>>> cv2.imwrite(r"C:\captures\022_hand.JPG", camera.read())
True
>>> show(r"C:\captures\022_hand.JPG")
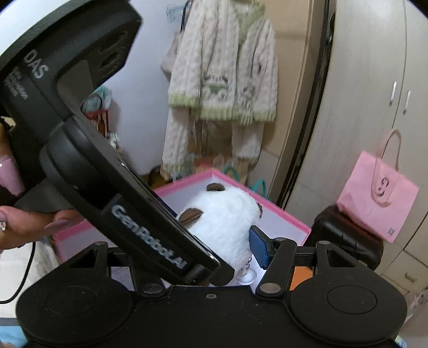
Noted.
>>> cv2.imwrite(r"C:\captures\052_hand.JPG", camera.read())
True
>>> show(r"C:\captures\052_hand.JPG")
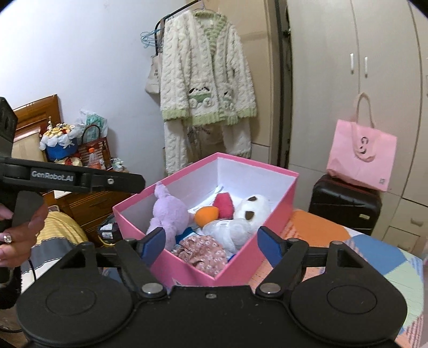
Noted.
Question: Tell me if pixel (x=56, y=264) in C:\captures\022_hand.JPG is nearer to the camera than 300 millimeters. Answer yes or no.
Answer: No.

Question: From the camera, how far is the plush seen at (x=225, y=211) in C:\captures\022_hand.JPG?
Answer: 144 millimeters.

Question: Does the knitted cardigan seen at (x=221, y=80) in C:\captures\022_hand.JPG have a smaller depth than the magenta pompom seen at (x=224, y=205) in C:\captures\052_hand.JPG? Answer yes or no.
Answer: No.

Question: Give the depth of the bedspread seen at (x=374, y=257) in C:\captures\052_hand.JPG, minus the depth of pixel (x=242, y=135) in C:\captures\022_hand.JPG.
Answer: -845 millimeters.

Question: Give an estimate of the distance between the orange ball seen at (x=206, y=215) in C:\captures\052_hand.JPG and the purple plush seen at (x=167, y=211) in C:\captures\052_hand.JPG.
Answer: 82 millimeters.

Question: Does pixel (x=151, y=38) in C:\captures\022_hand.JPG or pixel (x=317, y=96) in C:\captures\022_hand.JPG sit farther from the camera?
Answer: Pixel (x=151, y=38) in C:\captures\022_hand.JPG.

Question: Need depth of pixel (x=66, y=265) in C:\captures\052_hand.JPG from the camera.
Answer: 62 millimeters.

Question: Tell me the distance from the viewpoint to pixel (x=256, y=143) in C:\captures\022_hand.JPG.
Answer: 1150 millimeters.

